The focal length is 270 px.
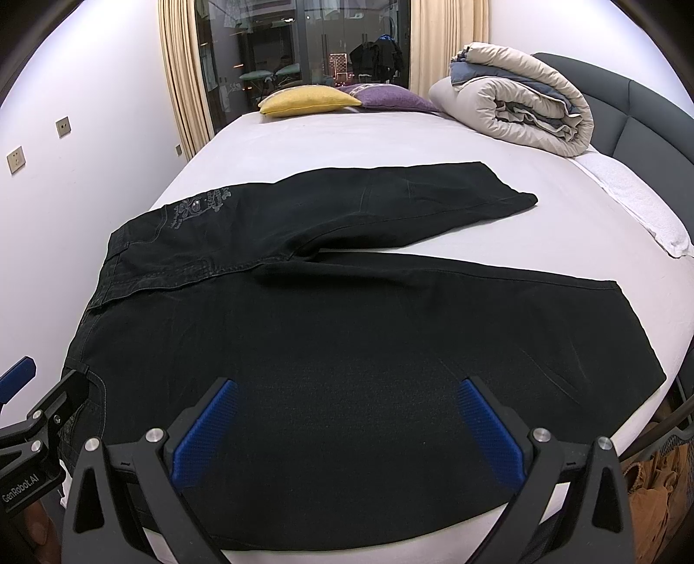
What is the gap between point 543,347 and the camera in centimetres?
18.9

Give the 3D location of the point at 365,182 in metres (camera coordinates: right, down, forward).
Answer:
(0.024, -0.176, 0.381)

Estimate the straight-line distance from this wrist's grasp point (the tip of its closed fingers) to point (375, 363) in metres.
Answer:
0.059

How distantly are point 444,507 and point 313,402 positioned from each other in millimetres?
109

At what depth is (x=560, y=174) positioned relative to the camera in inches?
24.33

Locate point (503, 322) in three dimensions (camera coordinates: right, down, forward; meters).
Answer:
(0.135, 0.021, 0.208)

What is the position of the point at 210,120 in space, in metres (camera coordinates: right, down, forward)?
(-1.075, -1.374, 1.536)

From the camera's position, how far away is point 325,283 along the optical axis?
229 mm

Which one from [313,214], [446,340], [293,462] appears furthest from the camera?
[313,214]

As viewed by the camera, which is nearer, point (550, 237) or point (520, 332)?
point (520, 332)

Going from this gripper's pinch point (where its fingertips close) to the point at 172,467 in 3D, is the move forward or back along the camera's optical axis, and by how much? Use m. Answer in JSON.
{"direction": "back", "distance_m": 0.075}

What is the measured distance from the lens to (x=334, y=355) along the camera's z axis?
0.618 feet

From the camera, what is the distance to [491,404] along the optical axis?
8.7 centimetres

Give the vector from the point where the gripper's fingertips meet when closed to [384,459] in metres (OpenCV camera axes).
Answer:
(0.020, 0.060, 0.011)

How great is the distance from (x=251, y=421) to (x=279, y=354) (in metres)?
0.053

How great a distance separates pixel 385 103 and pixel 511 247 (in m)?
1.135

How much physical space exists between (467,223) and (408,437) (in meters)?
0.279

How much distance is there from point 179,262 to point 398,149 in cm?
52.9

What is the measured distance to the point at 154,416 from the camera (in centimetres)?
14.3

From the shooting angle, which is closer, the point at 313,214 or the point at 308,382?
the point at 308,382

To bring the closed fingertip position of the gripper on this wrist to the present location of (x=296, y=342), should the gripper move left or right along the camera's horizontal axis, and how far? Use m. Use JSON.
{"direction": "left", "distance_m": 0.039}

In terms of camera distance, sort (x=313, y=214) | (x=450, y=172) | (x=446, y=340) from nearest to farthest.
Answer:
(x=446, y=340) → (x=313, y=214) → (x=450, y=172)

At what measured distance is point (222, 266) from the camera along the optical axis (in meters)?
0.239

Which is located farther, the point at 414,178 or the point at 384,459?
the point at 414,178

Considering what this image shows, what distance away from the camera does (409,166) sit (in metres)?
0.454

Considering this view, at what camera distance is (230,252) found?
9.95 inches

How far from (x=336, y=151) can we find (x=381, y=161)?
0.371ft
